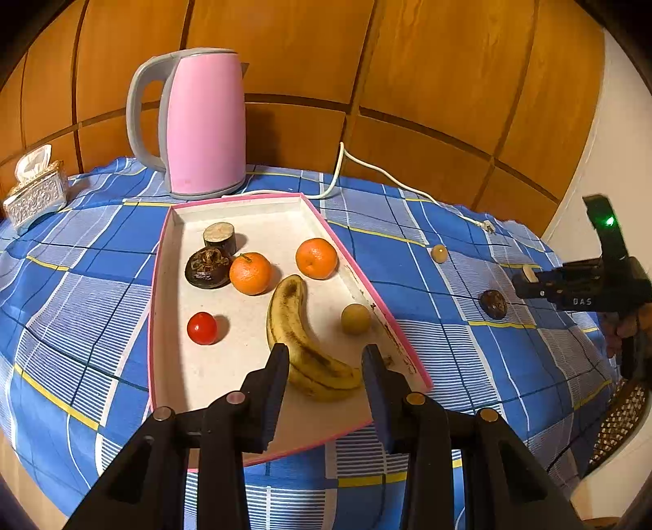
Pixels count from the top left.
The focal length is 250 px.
**Question:** What distance separates pixel x=349, y=460 from the camera?
**Answer:** Approx. 14.0 cm

**Question:** what's the real distance pixel x=222, y=168 to pixel x=520, y=195
**Answer:** Approx. 77.9 cm

**Question:** I'm checking: pixel x=205, y=347 further than 8 cm from the camera? Answer yes or no.
**Answer:** Yes

**Question:** What depth would a depth sensor at the camera report for pixel x=520, y=195?
**Answer:** Approx. 54.6 cm

**Question:** Pixel x=494, y=354: less than 20 cm from camera? Answer yes or no.
**Answer:** No

